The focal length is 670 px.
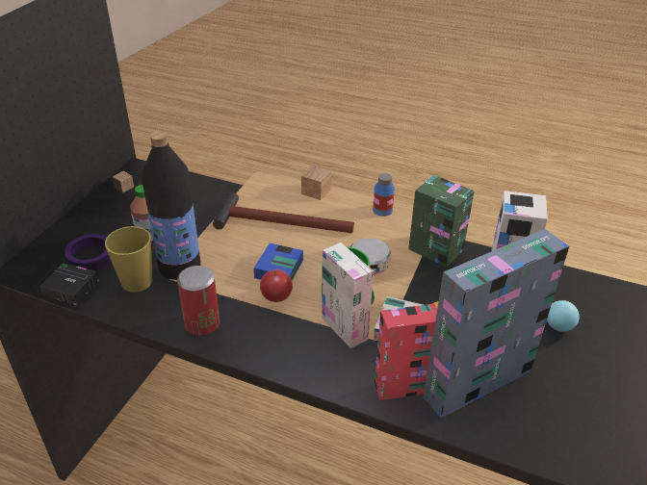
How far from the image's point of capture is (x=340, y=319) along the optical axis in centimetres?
122.0

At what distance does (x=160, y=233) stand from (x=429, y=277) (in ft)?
1.791

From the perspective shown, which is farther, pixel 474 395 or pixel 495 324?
pixel 474 395

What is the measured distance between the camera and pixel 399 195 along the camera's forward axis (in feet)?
9.449

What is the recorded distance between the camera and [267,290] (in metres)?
1.284

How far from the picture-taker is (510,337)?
3.545ft

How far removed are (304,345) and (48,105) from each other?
2.449ft

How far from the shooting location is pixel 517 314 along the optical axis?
104.9cm

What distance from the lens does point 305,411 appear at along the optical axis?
2006 millimetres

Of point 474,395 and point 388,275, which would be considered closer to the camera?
point 474,395

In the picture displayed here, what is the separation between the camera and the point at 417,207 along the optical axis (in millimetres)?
1372

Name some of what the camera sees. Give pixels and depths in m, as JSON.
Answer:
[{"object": "bottle", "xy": [383, 195], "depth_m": 1.504}, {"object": "ball", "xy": [562, 316], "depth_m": 1.234}, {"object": "can", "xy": [198, 300], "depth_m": 1.187}, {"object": "box", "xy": [347, 294], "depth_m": 1.163}]

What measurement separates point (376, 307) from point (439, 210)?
0.748ft

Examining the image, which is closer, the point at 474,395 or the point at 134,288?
the point at 474,395

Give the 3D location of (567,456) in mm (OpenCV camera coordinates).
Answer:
(377, 331, 1062)

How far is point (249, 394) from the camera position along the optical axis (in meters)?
2.052

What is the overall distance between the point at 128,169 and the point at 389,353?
931mm

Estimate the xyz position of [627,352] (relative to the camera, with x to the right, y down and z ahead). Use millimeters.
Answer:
(541, 197, 1231)
